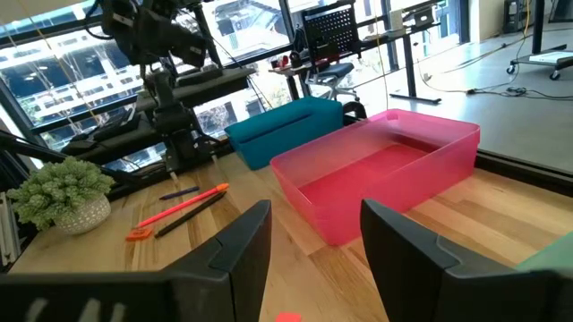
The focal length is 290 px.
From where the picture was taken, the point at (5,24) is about 276.7 centimetres away.
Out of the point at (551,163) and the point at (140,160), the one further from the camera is the point at (551,163).
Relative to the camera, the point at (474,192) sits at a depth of 37.2 centimetres.
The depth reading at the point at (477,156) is 41.4 centimetres.
